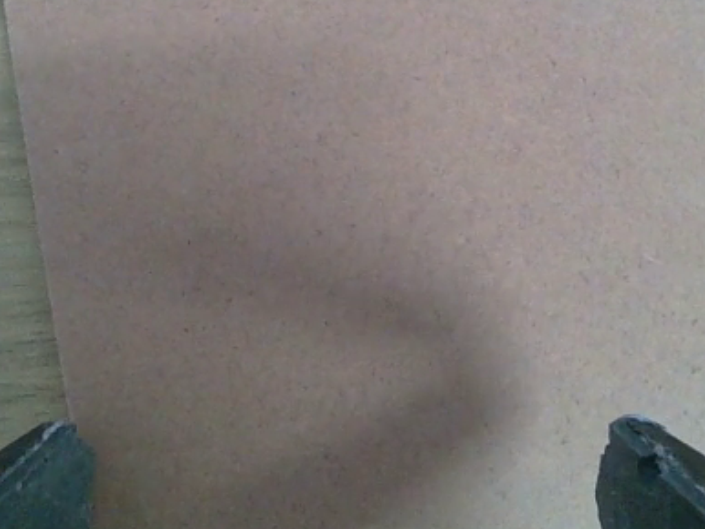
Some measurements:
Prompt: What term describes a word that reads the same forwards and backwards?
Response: A palindrome

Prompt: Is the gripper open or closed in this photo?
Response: Open

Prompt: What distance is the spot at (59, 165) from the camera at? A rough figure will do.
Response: 4 inches

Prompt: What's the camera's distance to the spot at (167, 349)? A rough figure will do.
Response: 4 inches

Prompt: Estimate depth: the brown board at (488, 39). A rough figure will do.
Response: 4 inches

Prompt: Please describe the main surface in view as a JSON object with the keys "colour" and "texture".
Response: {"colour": "brown", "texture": "speckled"}

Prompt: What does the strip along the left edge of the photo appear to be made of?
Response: Wood, or a wood-effect material

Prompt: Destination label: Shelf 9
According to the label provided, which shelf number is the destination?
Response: Shelf 9

